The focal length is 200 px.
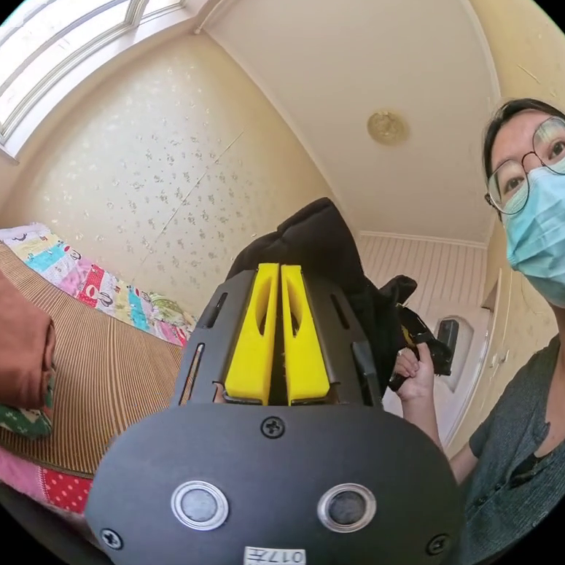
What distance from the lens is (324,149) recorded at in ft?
8.650

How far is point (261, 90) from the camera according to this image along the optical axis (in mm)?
2045

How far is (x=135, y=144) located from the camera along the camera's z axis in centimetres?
136.8

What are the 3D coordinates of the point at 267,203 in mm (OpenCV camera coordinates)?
(-201, -1030, 2550)

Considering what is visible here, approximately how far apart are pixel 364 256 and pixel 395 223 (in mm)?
835

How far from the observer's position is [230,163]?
2.087 metres

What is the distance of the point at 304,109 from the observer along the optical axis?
2128 millimetres

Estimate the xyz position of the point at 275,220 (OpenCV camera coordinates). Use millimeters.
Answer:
(-96, -805, 2604)

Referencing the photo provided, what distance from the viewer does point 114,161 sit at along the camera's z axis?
1289mm

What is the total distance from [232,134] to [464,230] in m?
3.620

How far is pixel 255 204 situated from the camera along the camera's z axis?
243.9 centimetres

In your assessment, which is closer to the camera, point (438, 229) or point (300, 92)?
point (300, 92)

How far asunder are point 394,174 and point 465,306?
2.170 m

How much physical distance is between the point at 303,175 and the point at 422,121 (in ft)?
6.084

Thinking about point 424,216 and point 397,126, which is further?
point 424,216

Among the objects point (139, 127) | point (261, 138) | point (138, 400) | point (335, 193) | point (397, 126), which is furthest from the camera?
point (335, 193)

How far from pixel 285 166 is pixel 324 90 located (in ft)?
3.882

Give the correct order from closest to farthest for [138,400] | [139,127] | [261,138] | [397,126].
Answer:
[138,400] → [139,127] → [397,126] → [261,138]

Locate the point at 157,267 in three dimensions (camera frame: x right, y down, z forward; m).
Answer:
(-1.232, -0.135, 1.815)

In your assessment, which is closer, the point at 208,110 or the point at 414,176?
the point at 208,110

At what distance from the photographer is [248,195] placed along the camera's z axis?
235.2 centimetres

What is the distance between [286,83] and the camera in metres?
1.838

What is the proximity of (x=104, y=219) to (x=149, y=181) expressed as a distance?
559 millimetres
